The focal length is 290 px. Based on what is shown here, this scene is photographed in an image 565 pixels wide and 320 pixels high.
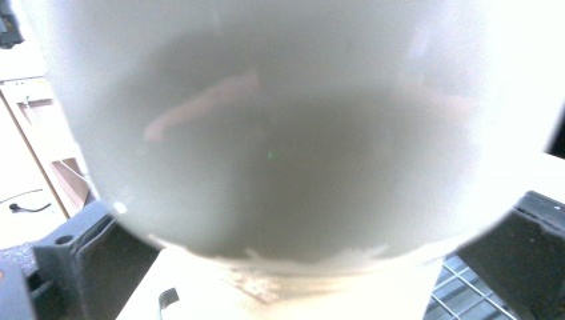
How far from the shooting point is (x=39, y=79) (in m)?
1.052

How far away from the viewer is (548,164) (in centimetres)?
40.0

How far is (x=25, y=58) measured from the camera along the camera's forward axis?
1.049 metres

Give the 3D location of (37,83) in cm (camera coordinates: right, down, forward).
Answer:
(-89.7, -28.0, 105.6)

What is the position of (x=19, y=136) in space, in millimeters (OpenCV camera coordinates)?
(-1017, -88, 1113)

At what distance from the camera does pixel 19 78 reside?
1.027 meters

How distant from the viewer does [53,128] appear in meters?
1.155

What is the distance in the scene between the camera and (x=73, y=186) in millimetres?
1350

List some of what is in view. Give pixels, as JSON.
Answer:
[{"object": "pale tumbler", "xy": [280, 134]}]

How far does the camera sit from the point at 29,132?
1.122 metres

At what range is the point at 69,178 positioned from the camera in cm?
132.3
